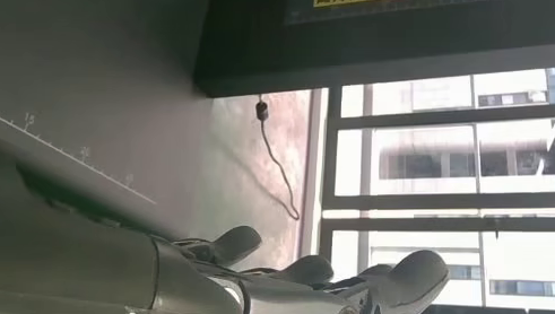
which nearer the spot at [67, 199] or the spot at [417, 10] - The spot at [67, 199].
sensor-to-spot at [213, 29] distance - 469 millimeters.
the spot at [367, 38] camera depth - 399 millimeters.
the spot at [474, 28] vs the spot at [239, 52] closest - The spot at [474, 28].
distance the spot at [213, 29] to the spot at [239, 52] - 44 millimeters.
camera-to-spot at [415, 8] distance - 391 millimeters.
